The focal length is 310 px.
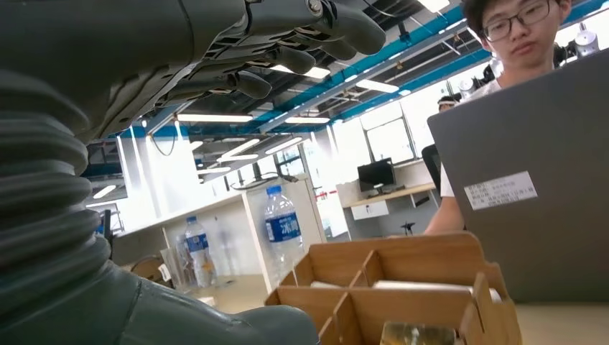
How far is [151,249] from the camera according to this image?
3.753ft

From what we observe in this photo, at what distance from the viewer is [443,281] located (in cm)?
23.4
